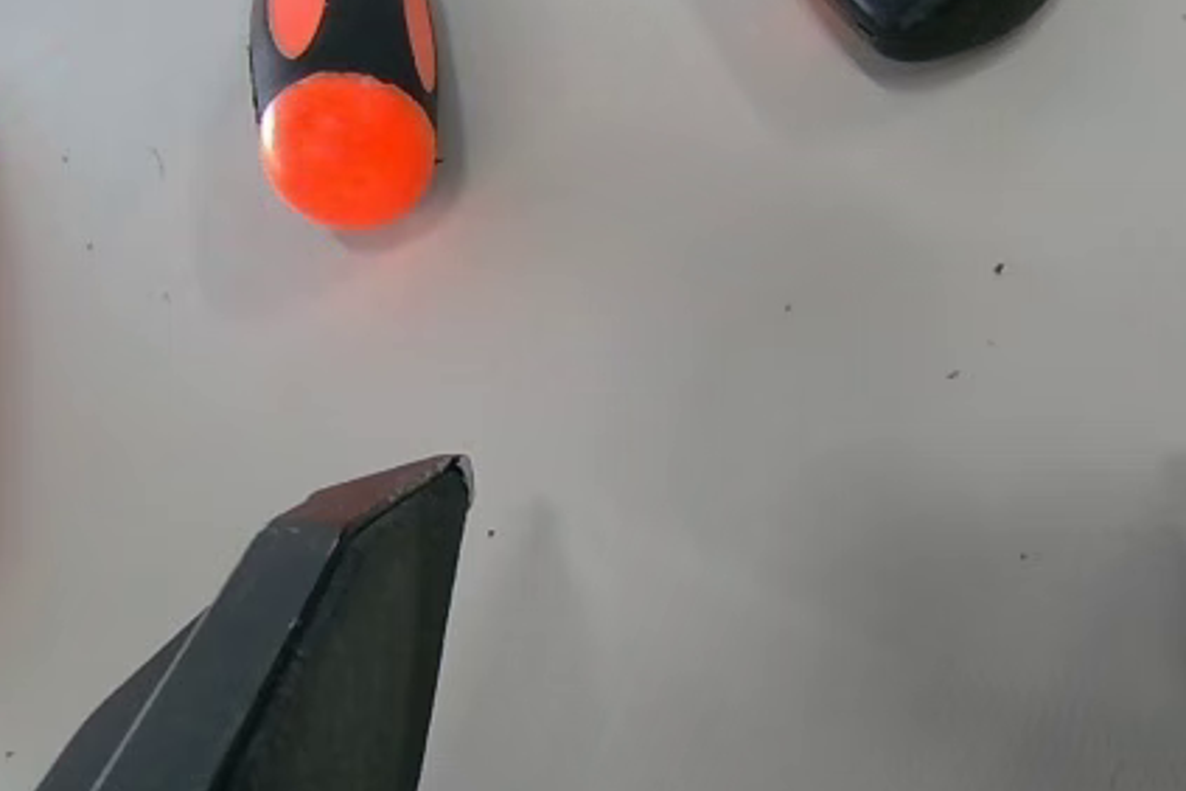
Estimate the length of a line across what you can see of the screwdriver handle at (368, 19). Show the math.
True size ≈ 2.4 cm
Edge pixels: (250, 19), (433, 19)
Size in the image = 433 - 250 = 183 px
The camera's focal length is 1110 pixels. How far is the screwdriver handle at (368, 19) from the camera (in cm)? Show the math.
Distance = focal length × true size / size in the image = 1110 × 2.4 / 183 = 14.6 cm
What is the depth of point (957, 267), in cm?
12.6
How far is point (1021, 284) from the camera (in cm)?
12.4
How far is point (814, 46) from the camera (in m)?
0.143
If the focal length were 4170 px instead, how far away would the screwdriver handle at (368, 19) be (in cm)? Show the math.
Distance = focal length × true size / size in the image = 4170 × 2.4 / 183 = 54.7 cm
